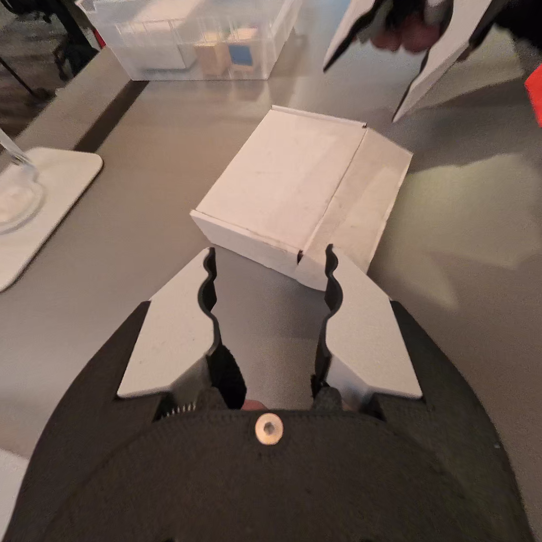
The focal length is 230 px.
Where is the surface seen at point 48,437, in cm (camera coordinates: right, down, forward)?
(-5.0, 3.8, 5.1)

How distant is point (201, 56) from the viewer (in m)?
0.357

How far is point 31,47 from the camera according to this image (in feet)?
8.873

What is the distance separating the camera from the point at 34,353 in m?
0.222

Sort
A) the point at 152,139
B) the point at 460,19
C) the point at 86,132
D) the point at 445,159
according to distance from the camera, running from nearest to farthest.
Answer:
1. the point at 460,19
2. the point at 445,159
3. the point at 152,139
4. the point at 86,132

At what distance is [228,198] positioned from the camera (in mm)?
202

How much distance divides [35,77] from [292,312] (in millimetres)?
3830

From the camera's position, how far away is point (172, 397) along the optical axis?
2.43 inches

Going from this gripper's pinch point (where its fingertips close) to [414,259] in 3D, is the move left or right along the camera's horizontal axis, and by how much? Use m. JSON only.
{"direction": "right", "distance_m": 0.132}

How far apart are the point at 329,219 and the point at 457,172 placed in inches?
6.95

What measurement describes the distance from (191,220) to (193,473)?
0.838ft

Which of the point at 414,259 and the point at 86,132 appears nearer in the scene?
the point at 414,259

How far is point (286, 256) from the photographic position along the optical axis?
182 millimetres

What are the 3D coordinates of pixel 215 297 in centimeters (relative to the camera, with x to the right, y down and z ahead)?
(-2.7, 1.3, 11.3)

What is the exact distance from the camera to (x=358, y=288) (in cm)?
9.5

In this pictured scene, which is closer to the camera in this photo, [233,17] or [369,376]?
[369,376]

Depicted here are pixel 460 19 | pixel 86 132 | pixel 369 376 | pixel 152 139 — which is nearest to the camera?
pixel 369 376

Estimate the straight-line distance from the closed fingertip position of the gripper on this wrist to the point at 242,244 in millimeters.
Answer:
60

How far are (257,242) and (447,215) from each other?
0.191 metres

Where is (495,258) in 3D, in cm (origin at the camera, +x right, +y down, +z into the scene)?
(19.8, -1.1, 20.1)

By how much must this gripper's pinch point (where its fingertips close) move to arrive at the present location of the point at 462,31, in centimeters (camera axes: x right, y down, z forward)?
(14.6, -16.7, 2.1)

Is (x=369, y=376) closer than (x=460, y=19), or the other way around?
(x=369, y=376)

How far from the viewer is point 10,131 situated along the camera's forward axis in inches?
76.03

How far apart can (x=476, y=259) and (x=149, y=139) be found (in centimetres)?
43.5

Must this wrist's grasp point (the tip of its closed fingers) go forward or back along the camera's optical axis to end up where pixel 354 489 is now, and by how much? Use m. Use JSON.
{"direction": "back", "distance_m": 0.111}

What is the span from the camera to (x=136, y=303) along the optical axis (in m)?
0.230
